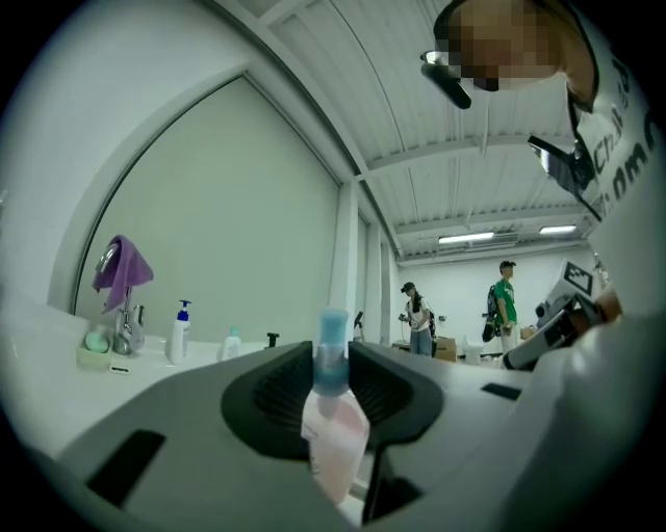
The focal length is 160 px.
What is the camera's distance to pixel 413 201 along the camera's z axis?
234.6cm

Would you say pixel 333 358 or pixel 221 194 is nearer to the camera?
pixel 333 358

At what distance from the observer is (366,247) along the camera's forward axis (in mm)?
2476

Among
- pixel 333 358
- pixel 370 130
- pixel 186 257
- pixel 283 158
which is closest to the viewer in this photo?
pixel 333 358

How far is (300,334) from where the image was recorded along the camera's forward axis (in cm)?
106.2

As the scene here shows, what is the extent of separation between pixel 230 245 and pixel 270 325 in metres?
0.50

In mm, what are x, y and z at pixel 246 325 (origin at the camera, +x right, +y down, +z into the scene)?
(-440, 308, 731)

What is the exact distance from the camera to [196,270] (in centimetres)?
55.1

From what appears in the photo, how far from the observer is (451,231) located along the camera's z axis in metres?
2.70

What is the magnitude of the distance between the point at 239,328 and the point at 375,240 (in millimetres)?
2274

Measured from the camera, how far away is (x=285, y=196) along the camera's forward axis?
1.05 metres

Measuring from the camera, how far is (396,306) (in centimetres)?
367.2

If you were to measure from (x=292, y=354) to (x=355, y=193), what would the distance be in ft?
6.55

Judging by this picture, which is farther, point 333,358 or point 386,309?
point 386,309

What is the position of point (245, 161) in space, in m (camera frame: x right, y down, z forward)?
(-0.512, -0.631, 0.766)

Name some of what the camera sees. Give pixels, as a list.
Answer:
- small pink tube (335, 442)

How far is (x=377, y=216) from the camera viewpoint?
8.168 feet

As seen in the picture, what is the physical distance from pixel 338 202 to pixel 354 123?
905 mm
